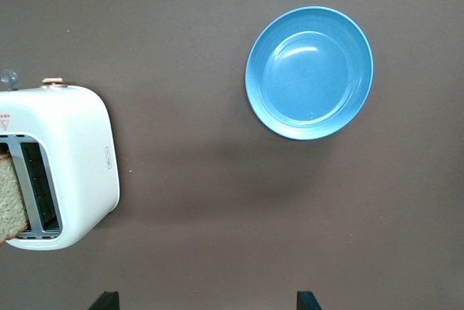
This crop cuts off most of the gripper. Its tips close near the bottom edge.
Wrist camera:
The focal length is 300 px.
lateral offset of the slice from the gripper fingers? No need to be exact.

0.28 meters left.

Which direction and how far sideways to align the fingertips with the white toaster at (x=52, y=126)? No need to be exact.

0.21 meters left.

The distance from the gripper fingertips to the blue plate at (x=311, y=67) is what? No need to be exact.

0.43 meters.

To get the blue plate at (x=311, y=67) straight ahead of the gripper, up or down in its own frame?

Up.

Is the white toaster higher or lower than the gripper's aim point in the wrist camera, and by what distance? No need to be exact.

0.12 meters up.

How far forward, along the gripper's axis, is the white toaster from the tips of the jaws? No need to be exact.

0.22 meters.

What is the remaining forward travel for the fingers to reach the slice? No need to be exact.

0.22 meters.

